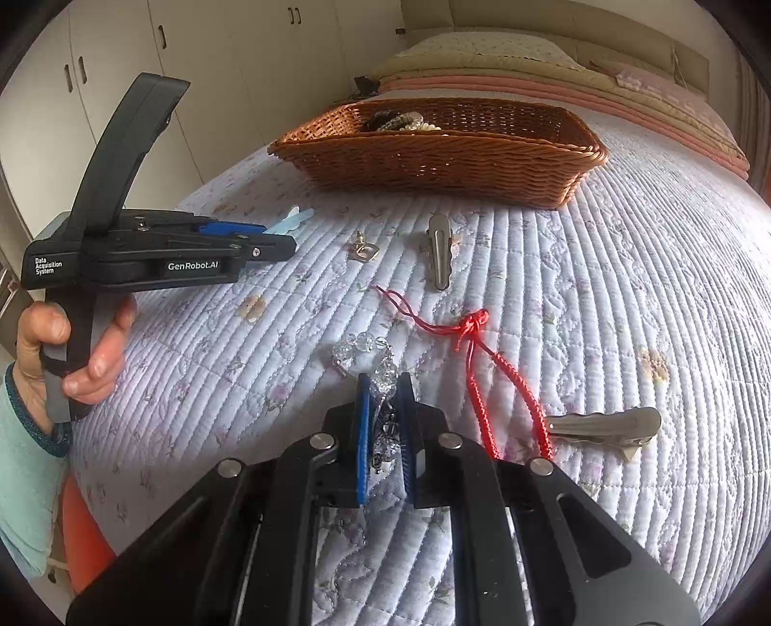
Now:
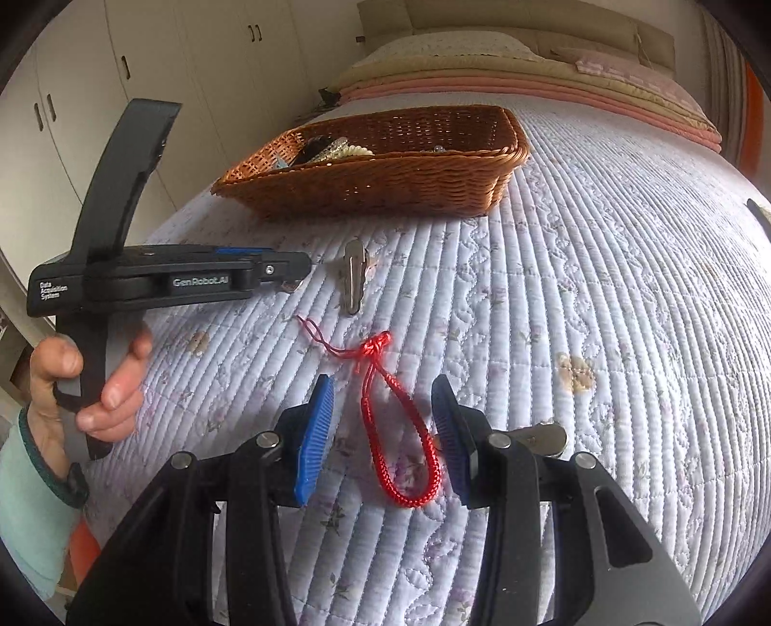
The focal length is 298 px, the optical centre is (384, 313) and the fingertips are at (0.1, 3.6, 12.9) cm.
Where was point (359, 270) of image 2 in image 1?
[445, 245]
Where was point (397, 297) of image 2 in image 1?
[487, 277]
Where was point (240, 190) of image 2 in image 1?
[304, 152]
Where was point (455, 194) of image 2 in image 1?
[536, 184]
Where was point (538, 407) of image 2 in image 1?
[628, 393]
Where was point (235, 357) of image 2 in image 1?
[300, 326]
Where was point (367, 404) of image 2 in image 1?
[474, 383]
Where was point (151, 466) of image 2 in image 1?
[181, 450]
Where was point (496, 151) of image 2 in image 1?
[583, 148]
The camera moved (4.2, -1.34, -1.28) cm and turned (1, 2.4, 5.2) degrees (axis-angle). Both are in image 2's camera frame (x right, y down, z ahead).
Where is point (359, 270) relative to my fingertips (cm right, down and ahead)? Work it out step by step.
Same point in image 1: (445, 245)
Lens distortion: small
Without the rotation = (445, 245) rotated by (-1, -2.4, -5.2) degrees = (426, 246)
Parallax in x = 426 - 359 = 67 px
Pixels from centre = 426 - 384 = 42 px
Depth = (focal length * move right - pixels from centre * move ahead) / parallax = (298 * 4.2 - 42 * (-1.28)) / 67 = (1251.6 - (-53.76)) / 67 = 1305.36 / 67 = 19.5 cm
Right of the camera = (x - centre x) * depth / focal length = (359 - 384) * 19.5 / 298 = -1.6 cm
Down from the camera = (y - centre y) * depth / focal length = (270 - 313) * 19.5 / 298 = -2.8 cm
From the fingertips = (right, down, depth) - fingertips = (-1.6, -2.8, 19.5) - (0.1, 3.6, 12.9) = (-1.7, -6.4, 6.6) cm
Between the fingers? no
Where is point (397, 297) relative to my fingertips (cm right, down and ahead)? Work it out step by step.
Same point in image 1: (487, 277)
Lens distortion: small
Without the rotation = (487, 277) rotated by (-1, -2.4, -5.2) degrees = (470, 274)
Parallax in x = 470 - 397 = 73 px
Pixels from centre = 470 - 384 = 86 px
Depth = (focal length * move right - pixels from centre * move ahead) / parallax = (298 * 4.2 - 86 * (-1.28)) / 73 = (1251.6 - (-110.08)) / 73 = 1361.68 / 73 = 18.7 cm
Right of the camera = (x - centre x) * depth / focal length = (397 - 384) * 18.7 / 298 = 0.8 cm
Down from the camera = (y - centre y) * depth / focal length = (297 - 313) * 18.7 / 298 = -1.0 cm
From the fingertips = (right, down, depth) - fingertips = (0.8, -1.0, 18.7) - (0.1, 3.6, 12.9) = (0.7, -4.6, 5.8) cm
Between the fingers? no
